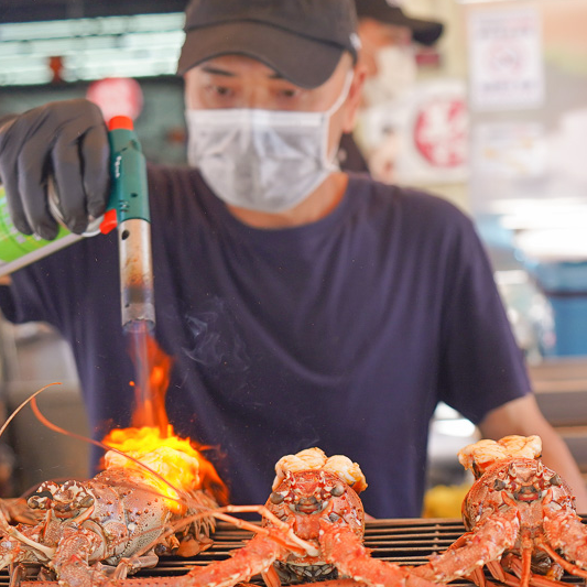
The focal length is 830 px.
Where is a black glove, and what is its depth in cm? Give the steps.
Position in the image: (55, 160)
Edge pixels: (46, 104), (55, 236)
Span in pixels = √((55 - 46)² + (236 - 104)²) = 132 px
Real span ≈ 10.5 cm
Distance = focal length × real span / span in pixels = 830 × 10.5 / 132 = 66.0 cm
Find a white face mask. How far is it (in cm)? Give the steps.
Position in the image: (263, 152)
Edge pixels: (186, 154), (336, 150)
Span in pixels = √((336 - 186)² + (154 - 150)²) = 150 px
Real span ≈ 15.3 cm
Distance = focal length × real span / span in pixels = 830 × 15.3 / 150 = 84.7 cm
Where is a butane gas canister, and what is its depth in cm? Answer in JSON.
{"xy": [8, 248], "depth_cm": 68.3}
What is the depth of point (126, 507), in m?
0.583
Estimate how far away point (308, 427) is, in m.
0.786
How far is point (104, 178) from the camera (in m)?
0.643
